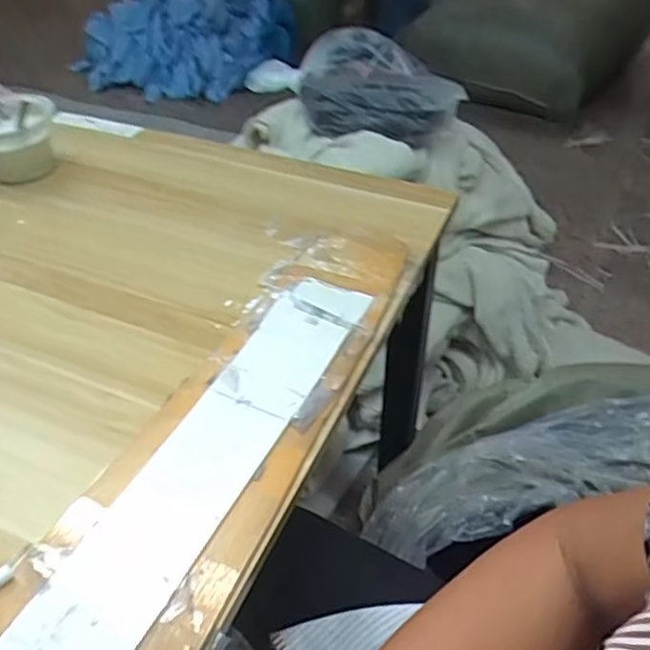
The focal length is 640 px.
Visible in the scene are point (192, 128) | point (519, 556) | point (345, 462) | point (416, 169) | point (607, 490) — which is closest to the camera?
point (519, 556)

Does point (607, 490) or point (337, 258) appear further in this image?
point (607, 490)

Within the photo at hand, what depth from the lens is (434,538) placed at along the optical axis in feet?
2.637

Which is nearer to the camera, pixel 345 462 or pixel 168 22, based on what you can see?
pixel 345 462

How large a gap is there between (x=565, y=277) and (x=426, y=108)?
0.808m

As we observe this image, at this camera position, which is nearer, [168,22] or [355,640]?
[355,640]

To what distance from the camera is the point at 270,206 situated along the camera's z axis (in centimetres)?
73.0

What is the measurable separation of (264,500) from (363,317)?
204 mm

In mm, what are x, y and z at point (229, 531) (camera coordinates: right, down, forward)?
(-66, 142, 439)

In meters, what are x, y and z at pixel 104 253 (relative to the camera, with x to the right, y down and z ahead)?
(-0.232, -0.076, 0.672)

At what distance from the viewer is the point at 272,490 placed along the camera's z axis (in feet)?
1.508

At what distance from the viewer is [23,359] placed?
0.565 metres

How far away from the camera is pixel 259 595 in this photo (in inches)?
21.78

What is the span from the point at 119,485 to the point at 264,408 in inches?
4.84

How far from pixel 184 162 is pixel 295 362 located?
0.379 meters

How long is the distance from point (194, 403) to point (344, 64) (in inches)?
30.05

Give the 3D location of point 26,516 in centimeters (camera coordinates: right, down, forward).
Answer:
(-21.2, 13.6, 45.4)

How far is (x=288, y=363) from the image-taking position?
0.543 meters

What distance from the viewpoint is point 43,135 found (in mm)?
759

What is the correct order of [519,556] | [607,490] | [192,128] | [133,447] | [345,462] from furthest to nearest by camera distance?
1. [192,128]
2. [345,462]
3. [607,490]
4. [133,447]
5. [519,556]

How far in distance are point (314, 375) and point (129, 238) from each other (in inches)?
11.41

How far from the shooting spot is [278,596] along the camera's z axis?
0.554 m

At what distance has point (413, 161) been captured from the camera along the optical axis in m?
1.052
